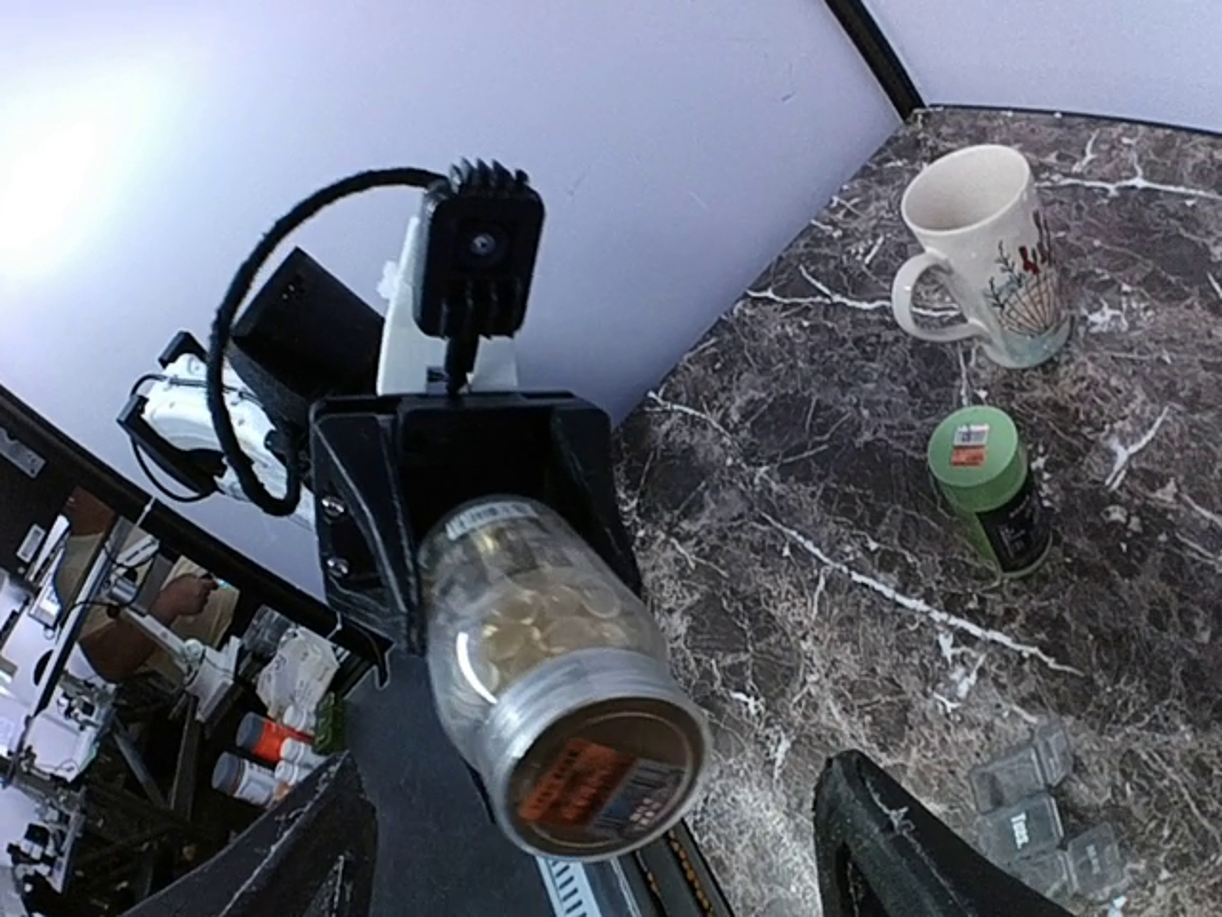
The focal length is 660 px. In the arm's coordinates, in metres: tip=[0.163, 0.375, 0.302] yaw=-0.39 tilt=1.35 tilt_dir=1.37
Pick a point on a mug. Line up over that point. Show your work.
Mug: at (974, 190)
Where the gripper would land: (631, 805)
Gap right in the picture ≈ 0.190 m
Gap up in the picture ≈ 0.366 m
Picture right, in the arm's axes = (cos(yaw), sin(yaw)) = (cos(-0.39), sin(-0.39)) = (0.925, -0.380)
Picture up, in the arm's axes = (-sin(yaw), cos(yaw)) = (0.380, 0.925)
Move = gap right · picture right + gap up · picture up = 0.190 · (0.925, -0.380) + 0.366 · (0.380, 0.925) = (0.315, 0.266) m
New position = tip + move = (0.163, 0.375) + (0.315, 0.266) = (0.478, 0.641) m
Length of the move = √(0.315² + 0.266²) = 0.412 m
Lined up before the move (within 0.02 m)? 0.412 ≥ 0.02, so no
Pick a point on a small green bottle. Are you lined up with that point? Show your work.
Small green bottle: at (978, 457)
Where the gripper would land: (631, 805)
Gap right in the picture ≈ 0.085 m
Gap up in the picture ≈ 0.175 m
Picture right, in the arm's axes = (cos(yaw), sin(yaw)) = (cos(-0.39), sin(-0.39)) = (0.925, -0.380)
Picture up, in the arm's axes = (-sin(yaw), cos(yaw)) = (0.380, 0.925)
Move = gap right · picture right + gap up · picture up = 0.085 · (0.925, -0.380) + 0.175 · (0.380, 0.925) = (0.145, 0.130) m
New position = tip + move = (0.163, 0.375) + (0.145, 0.130) = (0.308, 0.505) m
Length of the move = √(0.145² + 0.130²) = 0.195 m
Lined up (within 0.02 m)? 0.195 ≥ 0.02, so no
